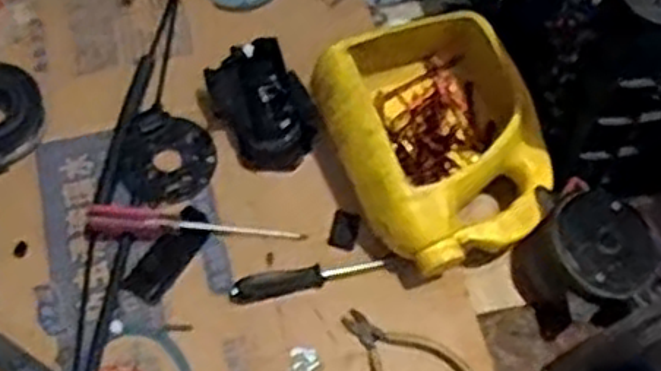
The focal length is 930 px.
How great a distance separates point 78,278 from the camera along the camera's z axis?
0.857 m

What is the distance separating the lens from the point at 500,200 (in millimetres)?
936

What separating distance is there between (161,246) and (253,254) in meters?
0.087

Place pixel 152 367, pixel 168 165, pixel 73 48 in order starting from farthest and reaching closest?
1. pixel 73 48
2. pixel 168 165
3. pixel 152 367

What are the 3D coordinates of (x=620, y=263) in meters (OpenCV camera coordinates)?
(0.253, 0.068, 0.824)

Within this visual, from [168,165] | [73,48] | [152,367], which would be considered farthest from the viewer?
[73,48]

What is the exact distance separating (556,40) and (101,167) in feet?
1.478

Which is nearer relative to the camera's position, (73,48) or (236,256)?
(236,256)

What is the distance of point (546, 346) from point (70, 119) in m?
0.517

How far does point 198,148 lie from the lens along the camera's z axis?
91.5cm

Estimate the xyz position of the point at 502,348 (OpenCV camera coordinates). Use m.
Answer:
(0.154, 0.146, 0.844)

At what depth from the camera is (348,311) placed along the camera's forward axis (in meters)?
0.839

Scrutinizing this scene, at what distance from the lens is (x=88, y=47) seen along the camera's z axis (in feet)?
3.286

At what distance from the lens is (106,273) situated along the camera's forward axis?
858 mm

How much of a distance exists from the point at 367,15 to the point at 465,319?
1.200 feet

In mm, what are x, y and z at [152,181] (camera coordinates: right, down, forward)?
(-171, -3, 894)

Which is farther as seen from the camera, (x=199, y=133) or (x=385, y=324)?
(x=199, y=133)

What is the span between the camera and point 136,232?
872 mm

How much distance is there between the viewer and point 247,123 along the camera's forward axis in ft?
2.911

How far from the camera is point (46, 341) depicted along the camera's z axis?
0.818 meters

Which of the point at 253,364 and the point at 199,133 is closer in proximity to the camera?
the point at 253,364

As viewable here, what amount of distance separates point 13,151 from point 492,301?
492 millimetres

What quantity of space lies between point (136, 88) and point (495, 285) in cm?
41.6
